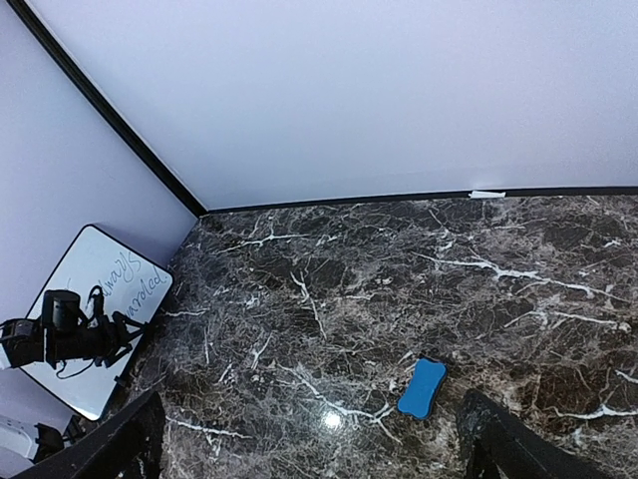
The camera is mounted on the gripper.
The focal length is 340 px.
The camera's distance to the whiteboard seen at x=88, y=255 comes out to 72.8 centimetres.
The depth of the eraser seen at x=424, y=387 is 35.6 centimetres.
Point x=243, y=42 is at a depth of 49.5 centimetres.
The picture puts point x=214, y=91 at a depth of 61.0 centimetres.
Point x=225, y=316 appears at a camera distance of 64.1 centimetres.
Between point x=470, y=372 and point x=153, y=23, the more distant from the lens is point x=153, y=23.
The depth of point x=399, y=80 is 45.2 centimetres.
Along the camera's viewing axis, point x=310, y=164 is 67.7 centimetres out.
